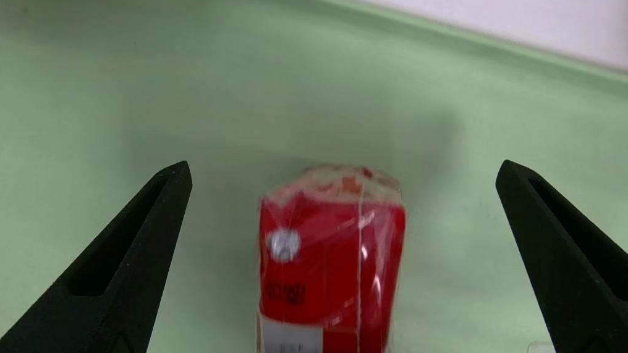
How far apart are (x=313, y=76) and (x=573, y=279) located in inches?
4.28

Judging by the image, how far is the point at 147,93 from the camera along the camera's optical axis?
0.513 ft

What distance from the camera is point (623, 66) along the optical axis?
15.4 centimetres

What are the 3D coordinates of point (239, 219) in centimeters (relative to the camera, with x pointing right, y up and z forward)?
(-3.0, -1.7, 16.0)

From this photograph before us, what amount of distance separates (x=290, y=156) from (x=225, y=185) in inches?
1.12

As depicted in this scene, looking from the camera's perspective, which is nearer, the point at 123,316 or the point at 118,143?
the point at 123,316

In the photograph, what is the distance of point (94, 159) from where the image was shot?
159mm

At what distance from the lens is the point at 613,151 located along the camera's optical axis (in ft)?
0.51

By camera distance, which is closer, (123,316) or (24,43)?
(123,316)

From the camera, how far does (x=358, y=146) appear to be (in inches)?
6.18

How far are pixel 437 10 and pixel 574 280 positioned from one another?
0.11 metres

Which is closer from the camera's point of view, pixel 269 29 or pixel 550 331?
pixel 550 331

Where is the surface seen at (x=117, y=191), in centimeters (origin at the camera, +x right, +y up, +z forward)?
(-7.9, -0.6, 15.9)

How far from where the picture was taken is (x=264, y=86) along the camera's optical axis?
0.16 meters

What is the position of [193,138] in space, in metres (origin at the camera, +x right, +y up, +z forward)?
(-0.047, 0.015, 0.157)

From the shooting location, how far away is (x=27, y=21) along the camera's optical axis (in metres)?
0.15

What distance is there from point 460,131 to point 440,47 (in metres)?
0.03

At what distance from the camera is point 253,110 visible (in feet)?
0.51

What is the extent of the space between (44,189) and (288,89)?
107 mm

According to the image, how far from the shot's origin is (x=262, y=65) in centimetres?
15.5

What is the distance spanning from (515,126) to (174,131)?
13.2 cm
